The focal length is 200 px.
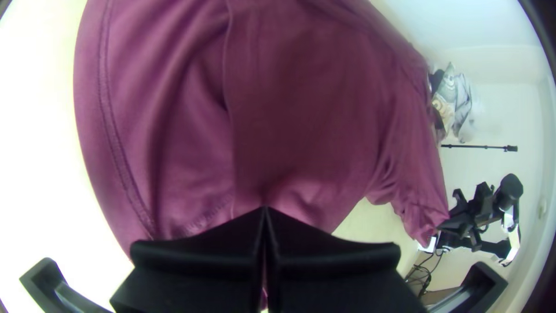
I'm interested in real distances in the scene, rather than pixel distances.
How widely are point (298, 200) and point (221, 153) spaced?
0.06 meters

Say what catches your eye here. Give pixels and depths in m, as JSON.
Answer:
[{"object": "t-shirt", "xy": [307, 104], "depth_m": 0.137}]

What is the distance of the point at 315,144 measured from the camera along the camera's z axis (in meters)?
0.14

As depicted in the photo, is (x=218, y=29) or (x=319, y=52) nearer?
(x=218, y=29)

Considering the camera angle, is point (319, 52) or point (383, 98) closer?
point (319, 52)

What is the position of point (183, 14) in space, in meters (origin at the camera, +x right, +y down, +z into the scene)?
(-0.050, -0.090, 0.092)

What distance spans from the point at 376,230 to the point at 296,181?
188 millimetres

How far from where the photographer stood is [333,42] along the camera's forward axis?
0.16m

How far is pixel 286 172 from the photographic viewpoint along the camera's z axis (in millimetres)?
124

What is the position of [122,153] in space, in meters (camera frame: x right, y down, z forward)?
(-0.070, -0.003, 0.081)

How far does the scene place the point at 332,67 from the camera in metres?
0.15

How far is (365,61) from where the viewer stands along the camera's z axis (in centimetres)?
18.6

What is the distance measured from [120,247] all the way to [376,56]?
0.31 metres

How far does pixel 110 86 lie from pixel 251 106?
0.08m

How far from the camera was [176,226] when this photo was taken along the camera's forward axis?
9.8 cm

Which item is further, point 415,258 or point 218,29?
point 415,258

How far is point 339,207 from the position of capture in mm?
141

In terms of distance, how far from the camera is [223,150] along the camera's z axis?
0.11 meters
